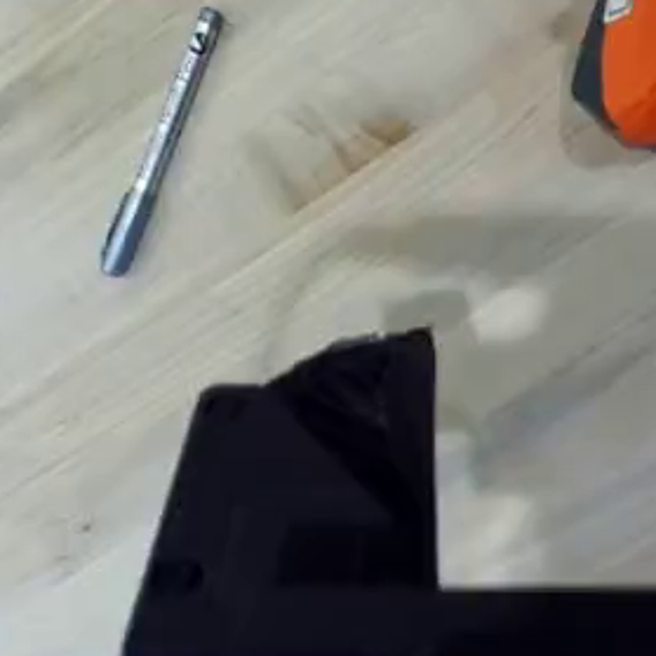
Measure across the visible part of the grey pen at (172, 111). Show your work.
Real size: about 14.1 cm
Edges: (110, 273), (212, 10)
Apparent size = sqrt((212 - 110)^2 + (273 - 10)^2) = 282 px
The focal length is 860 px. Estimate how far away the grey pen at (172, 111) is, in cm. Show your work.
Depth = focal length * real size / apparent size = 860 * 14.1 / 282 = 43.0 cm
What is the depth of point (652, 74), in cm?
36.1
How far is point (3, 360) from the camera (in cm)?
44.0
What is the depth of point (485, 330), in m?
0.427
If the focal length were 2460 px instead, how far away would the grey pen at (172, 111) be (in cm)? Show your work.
Depth = focal length * real size / apparent size = 2460 * 14.1 / 282 = 123.0 cm
